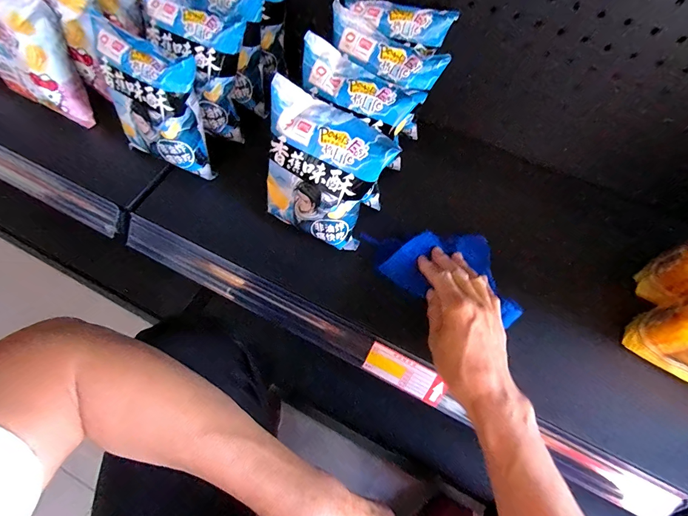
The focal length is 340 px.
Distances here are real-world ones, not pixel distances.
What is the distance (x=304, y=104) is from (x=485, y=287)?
269mm

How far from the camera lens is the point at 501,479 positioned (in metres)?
0.273

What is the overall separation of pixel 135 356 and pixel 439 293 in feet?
0.930

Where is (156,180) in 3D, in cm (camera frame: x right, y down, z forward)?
(-25.8, -10.4, 46.2)

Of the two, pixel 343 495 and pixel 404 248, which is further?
pixel 404 248

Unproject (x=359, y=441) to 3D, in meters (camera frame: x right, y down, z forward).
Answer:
(0.031, 0.388, 0.699)

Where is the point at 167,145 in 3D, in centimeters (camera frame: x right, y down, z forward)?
(-21.5, -13.5, 41.1)

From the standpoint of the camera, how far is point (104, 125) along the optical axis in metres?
0.504

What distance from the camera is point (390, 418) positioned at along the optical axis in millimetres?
703

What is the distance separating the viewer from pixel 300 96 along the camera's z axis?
0.339 meters

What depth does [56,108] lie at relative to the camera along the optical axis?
0.465 meters

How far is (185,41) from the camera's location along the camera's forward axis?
397 millimetres

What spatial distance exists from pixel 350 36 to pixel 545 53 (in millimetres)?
223

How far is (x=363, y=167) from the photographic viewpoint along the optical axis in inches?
13.25

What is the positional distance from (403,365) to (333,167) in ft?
0.753

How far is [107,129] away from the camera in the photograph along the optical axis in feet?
1.656

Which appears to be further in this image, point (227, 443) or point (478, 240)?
point (478, 240)

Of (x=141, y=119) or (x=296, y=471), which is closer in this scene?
(x=296, y=471)

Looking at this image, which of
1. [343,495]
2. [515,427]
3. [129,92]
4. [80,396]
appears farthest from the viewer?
[129,92]

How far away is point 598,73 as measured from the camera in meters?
0.405

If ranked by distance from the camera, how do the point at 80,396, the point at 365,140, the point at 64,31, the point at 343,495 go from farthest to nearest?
the point at 64,31 > the point at 365,140 > the point at 343,495 > the point at 80,396

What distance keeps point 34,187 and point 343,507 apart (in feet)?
1.865

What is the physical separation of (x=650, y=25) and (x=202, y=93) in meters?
0.476
